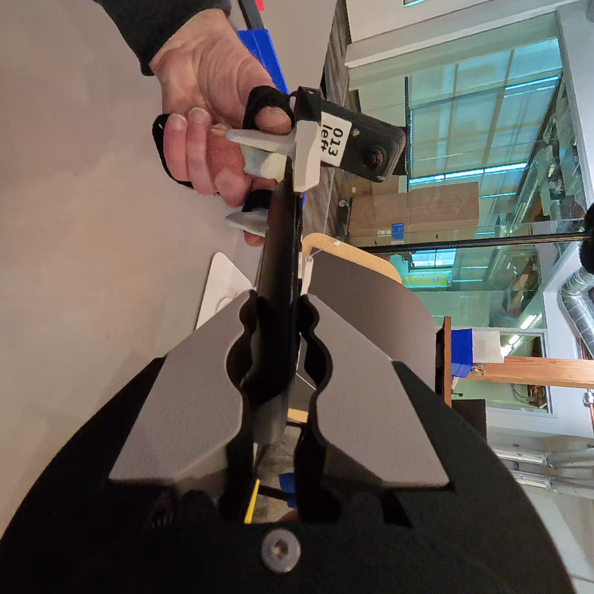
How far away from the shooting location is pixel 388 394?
8.2 centimetres

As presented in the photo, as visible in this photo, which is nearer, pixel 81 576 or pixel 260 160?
pixel 81 576

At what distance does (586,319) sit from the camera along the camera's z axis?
10.874ft

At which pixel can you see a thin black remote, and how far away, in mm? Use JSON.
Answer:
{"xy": [279, 259], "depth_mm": 157}

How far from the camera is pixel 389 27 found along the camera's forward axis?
15.723 ft

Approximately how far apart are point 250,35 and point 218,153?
507 mm

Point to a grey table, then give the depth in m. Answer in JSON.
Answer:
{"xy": [18, 151], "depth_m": 0.308}

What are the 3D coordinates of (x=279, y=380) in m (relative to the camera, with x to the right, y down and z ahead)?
(-0.007, 0.033, 0.120)

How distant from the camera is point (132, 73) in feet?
1.46

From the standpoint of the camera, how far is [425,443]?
69mm

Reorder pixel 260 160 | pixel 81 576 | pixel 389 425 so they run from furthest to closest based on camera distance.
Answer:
pixel 260 160 → pixel 389 425 → pixel 81 576

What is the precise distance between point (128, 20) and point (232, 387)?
28.6 cm

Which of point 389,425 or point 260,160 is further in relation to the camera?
point 260,160

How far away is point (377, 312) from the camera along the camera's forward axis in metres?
0.63

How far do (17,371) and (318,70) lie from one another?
1389mm

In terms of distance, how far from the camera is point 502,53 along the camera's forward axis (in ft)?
15.22

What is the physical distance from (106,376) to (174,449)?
0.39 m

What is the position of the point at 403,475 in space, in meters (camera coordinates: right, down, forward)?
(0.021, 0.036, 0.062)

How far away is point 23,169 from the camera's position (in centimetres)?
31.0
